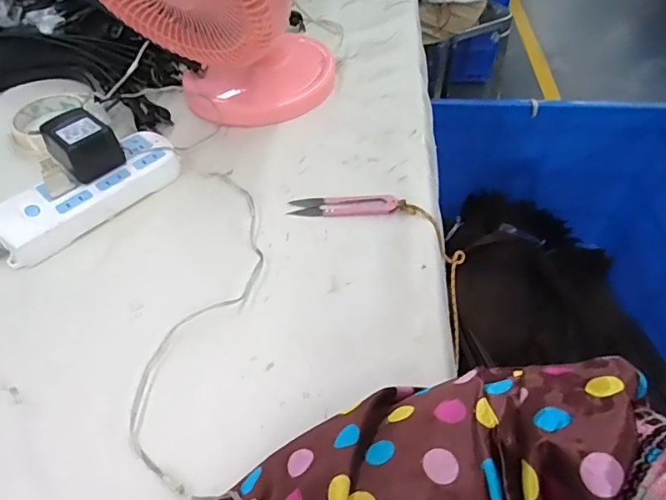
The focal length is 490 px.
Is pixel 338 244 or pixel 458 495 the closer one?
pixel 458 495

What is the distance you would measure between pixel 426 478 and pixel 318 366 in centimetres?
13.0

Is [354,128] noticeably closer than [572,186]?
Yes

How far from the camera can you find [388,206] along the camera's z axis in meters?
0.463

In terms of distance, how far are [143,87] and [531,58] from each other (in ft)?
6.825

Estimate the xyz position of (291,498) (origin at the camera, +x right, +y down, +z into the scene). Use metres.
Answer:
(-0.021, 0.125, 0.246)

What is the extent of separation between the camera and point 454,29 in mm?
1316

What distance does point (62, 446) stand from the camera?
324 mm

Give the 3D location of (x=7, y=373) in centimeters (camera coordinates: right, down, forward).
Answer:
(-24.7, 9.4, 35.9)

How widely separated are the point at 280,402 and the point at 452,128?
1.016 metres

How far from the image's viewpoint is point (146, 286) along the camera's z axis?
0.423 meters

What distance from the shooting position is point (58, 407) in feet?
1.127

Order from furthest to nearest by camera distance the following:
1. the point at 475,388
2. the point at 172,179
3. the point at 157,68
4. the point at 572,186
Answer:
the point at 572,186 → the point at 157,68 → the point at 172,179 → the point at 475,388

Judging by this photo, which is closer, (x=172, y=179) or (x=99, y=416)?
(x=99, y=416)

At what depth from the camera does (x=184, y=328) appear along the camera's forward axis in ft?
1.252

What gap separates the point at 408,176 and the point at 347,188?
0.062m

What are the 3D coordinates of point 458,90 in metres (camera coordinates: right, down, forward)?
(0.506, -0.645, 1.994)

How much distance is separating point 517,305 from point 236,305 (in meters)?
0.827

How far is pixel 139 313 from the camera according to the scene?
404 millimetres

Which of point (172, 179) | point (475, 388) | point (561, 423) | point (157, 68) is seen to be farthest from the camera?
point (157, 68)

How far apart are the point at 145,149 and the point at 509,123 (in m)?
0.925

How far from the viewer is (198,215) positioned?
0.476 m

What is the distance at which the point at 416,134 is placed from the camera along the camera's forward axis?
531 millimetres
